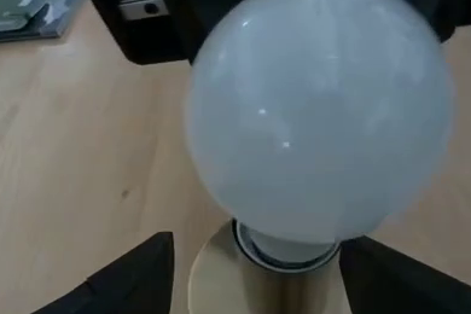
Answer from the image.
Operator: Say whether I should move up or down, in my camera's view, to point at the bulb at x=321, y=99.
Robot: Shift up, then it points at the bulb at x=321, y=99.
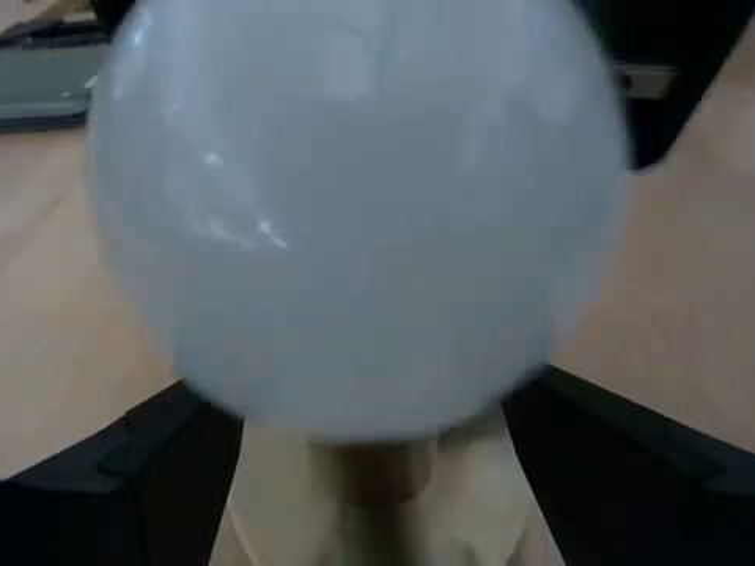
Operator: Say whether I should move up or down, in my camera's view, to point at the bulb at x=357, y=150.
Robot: Shift up, then it points at the bulb at x=357, y=150.
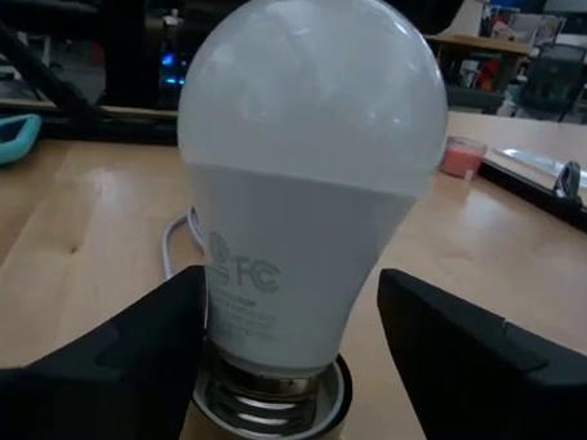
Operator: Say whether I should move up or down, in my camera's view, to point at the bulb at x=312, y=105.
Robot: Shift up, then it points at the bulb at x=312, y=105.
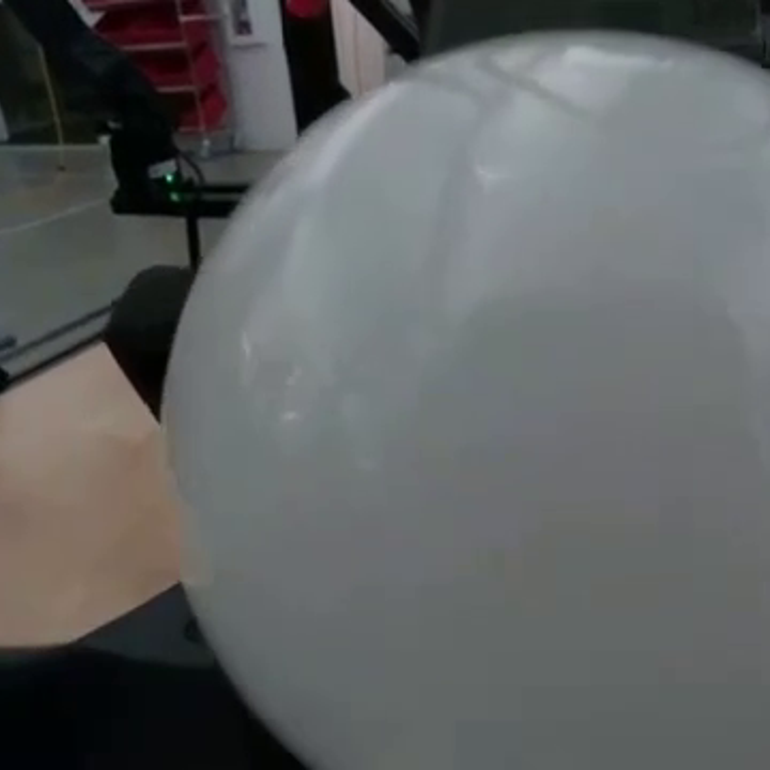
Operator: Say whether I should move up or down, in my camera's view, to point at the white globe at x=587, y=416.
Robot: Shift up, then it points at the white globe at x=587, y=416.
